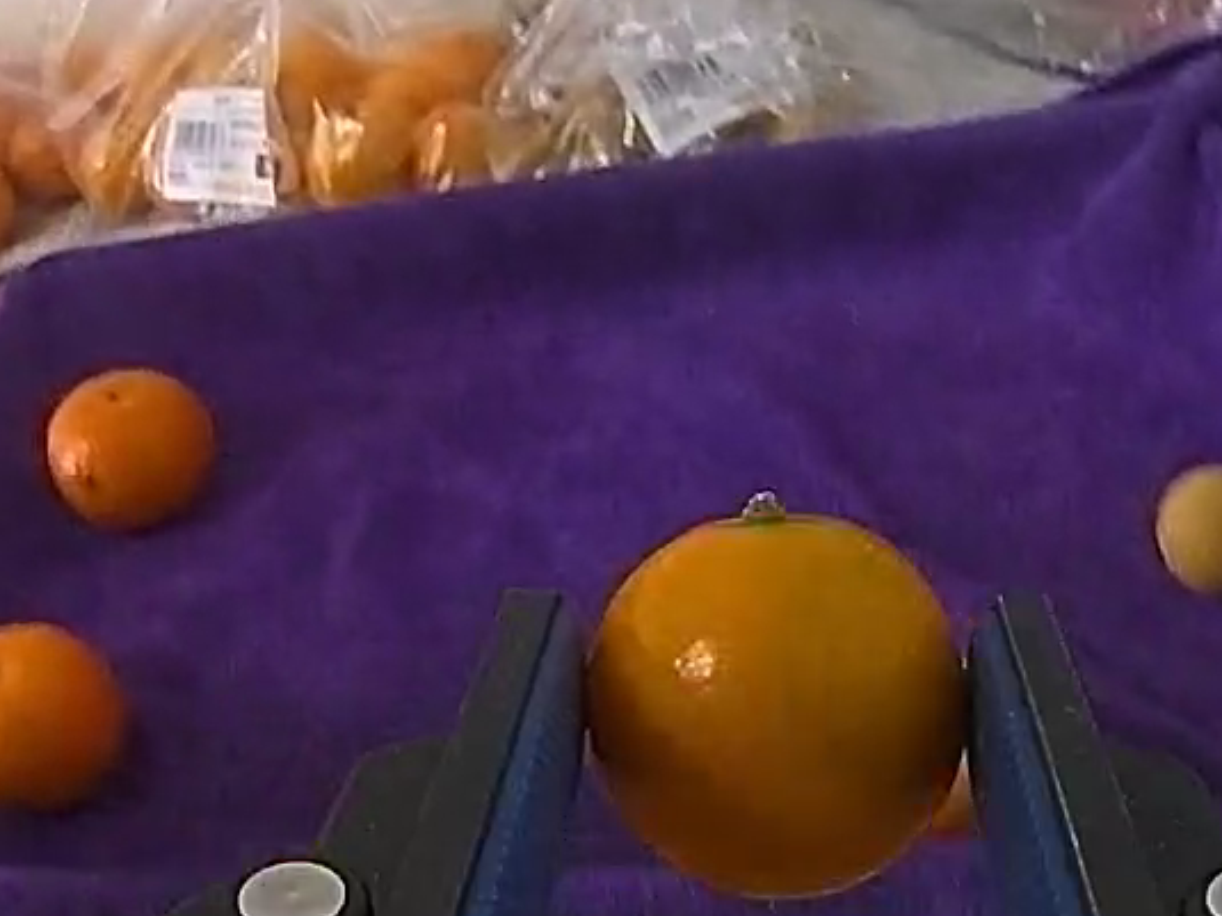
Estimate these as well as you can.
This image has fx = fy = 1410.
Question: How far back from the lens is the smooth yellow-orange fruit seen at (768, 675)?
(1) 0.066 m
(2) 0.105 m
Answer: (2) 0.105 m

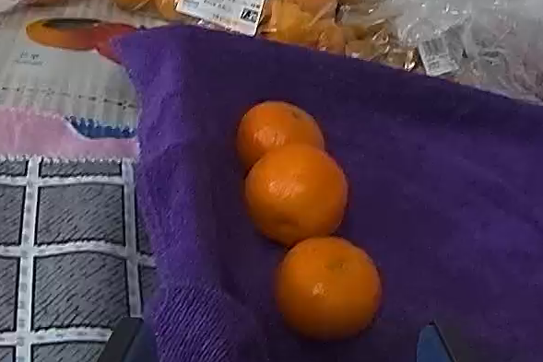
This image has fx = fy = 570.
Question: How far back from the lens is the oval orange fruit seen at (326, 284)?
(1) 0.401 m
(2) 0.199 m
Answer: (2) 0.199 m

